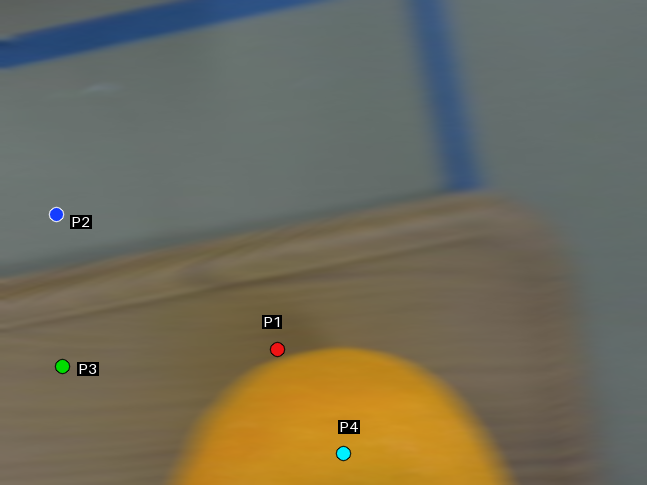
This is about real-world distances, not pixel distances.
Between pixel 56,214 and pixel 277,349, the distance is 3 inches.
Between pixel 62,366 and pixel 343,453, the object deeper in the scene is pixel 62,366.
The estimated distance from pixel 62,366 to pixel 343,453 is 4 inches.
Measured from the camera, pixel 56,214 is 8 inches away.
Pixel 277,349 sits 7 inches from the camera.
